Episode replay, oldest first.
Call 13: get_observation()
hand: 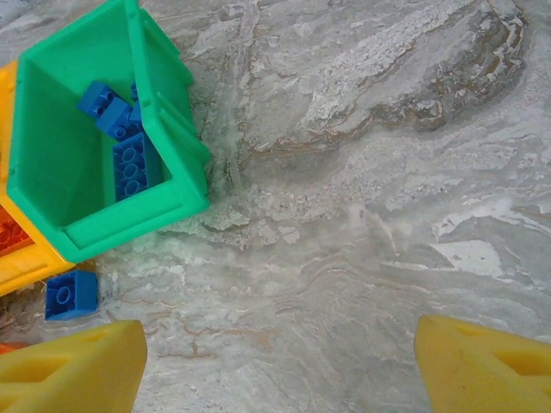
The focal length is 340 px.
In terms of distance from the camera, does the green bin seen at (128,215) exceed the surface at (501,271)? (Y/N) Y
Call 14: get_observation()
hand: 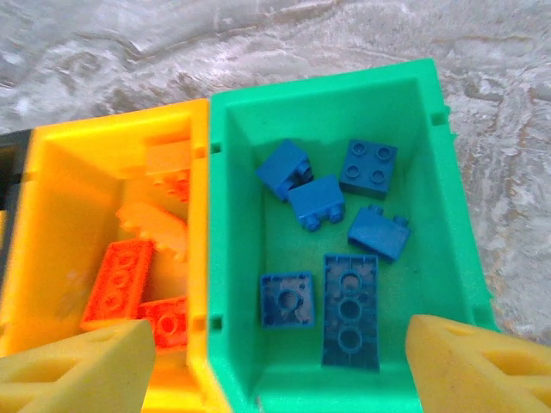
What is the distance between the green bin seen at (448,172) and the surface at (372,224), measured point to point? 5.5 cm
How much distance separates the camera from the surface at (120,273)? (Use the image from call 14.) 23.2 cm
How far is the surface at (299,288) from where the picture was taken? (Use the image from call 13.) 21.8 cm
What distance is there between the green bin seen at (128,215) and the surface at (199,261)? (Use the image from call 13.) 6.0 cm
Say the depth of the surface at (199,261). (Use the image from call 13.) 25.1 cm
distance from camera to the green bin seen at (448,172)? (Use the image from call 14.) 15.0 cm
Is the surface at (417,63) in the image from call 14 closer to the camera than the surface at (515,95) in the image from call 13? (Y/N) Y
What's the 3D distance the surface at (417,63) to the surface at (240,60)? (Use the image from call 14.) 16.9 cm
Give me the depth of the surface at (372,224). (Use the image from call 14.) 19.4 cm
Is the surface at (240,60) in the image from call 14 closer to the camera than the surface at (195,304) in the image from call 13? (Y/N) N
